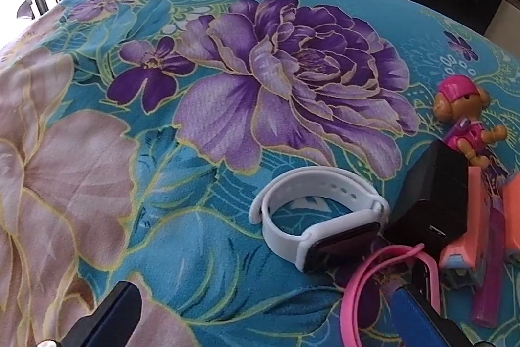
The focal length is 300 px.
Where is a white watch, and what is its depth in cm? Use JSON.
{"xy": [325, 243], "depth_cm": 11.9}
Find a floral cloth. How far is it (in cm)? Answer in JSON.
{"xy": [115, 143], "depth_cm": 16.8}
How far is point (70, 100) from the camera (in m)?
0.177
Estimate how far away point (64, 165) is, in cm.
15.7
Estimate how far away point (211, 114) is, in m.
0.183
